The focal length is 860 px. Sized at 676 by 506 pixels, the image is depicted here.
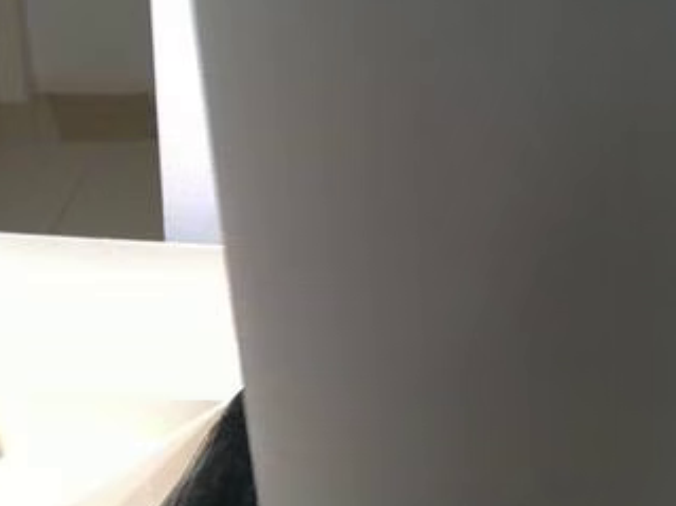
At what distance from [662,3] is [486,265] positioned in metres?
0.016

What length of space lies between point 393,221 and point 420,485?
18 millimetres

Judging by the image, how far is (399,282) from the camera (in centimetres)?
4.9

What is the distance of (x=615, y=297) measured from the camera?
4.6 cm

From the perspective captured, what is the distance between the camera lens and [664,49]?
4.1cm

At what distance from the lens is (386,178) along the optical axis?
1.85 inches

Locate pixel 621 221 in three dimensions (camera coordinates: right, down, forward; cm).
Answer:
(1.5, -0.2, 4.4)

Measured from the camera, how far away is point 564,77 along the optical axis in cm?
4.2

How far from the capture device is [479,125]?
4.4 cm

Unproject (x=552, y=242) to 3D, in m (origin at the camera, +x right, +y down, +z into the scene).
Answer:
(0.012, -0.001, 0.046)

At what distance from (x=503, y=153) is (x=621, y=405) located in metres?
0.017

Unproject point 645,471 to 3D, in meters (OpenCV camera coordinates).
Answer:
(0.019, 0.014, 0.051)

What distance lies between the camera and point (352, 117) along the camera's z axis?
0.046m

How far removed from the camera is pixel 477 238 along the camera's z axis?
47 millimetres

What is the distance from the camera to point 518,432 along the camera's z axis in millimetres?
52
